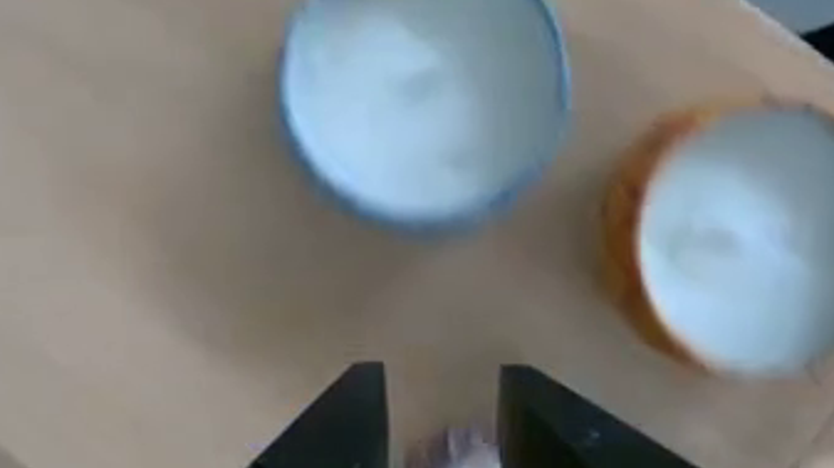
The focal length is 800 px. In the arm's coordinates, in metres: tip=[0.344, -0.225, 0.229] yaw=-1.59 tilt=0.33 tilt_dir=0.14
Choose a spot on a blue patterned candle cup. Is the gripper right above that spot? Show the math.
Blue patterned candle cup: at (426, 85)
Going straight down, the gripper lands at: (440, 321)
Offset right in the image ≈ -0.003 m
Offset up in the image ≈ 0.053 m
Image right, in the arm's axes = (cos(yaw), sin(yaw)) = (cos(-1.59), sin(-1.59)) = (-0.019, -1.000)
Image up, in the arm's axes = (-sin(yaw), cos(yaw)) = (1.000, -0.019)
Move = offset right × image right + offset up × image up = -0.003 × (-0.019, -1.000) + 0.053 × (1.000, -0.019) = (0.053, 0.002) m
Target = tip + move = (0.344, -0.225) + (0.053, 0.002) = (0.397, -0.223) m
Distance to move = √(0.053² + 0.002²) = 0.053 m
Lined up (within 0.02 m)? 0.053 ≥ 0.02, so no
